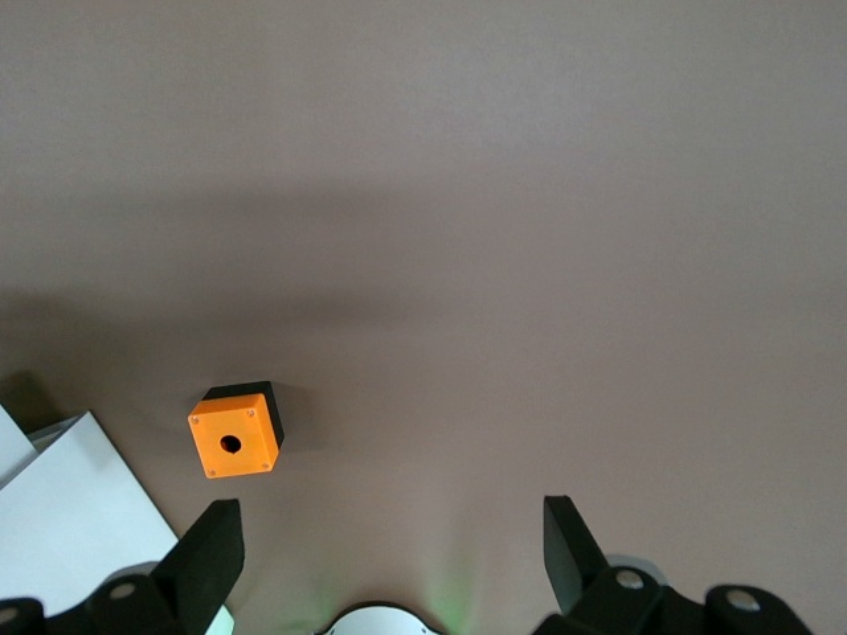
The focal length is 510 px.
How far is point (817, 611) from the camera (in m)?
0.729
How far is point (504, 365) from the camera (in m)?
0.582
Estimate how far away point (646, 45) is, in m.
0.474
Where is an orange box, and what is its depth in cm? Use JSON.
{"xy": [236, 429], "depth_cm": 52.7}
